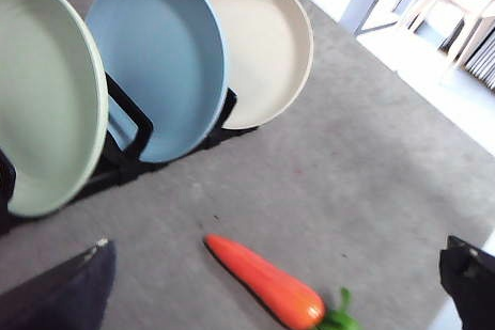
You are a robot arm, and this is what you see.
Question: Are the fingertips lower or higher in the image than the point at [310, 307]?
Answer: higher

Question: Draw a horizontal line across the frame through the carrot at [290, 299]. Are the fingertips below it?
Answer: no

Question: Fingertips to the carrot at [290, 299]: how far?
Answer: 36.8 cm

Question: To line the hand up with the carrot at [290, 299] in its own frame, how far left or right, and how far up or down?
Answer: 1.0 cm to the right, then 23.0 cm down

